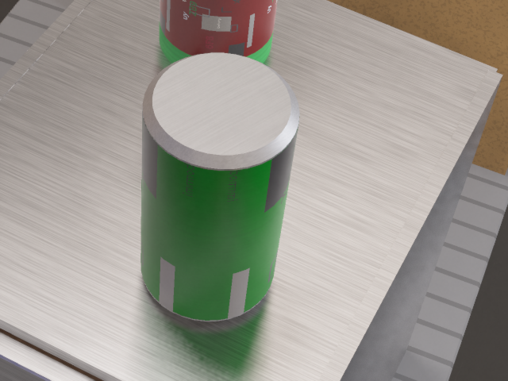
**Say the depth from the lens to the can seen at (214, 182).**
The can seen at (214, 182) appears at a camera distance of 481 mm.

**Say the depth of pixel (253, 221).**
Pixel (253, 221) appears at a camera distance of 508 mm.

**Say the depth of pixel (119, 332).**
Pixel (119, 332) appears at a camera distance of 560 mm.

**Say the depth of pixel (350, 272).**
Pixel (350, 272) appears at a camera distance of 592 mm.

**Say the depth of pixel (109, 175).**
Pixel (109, 175) appears at a camera distance of 618 mm.

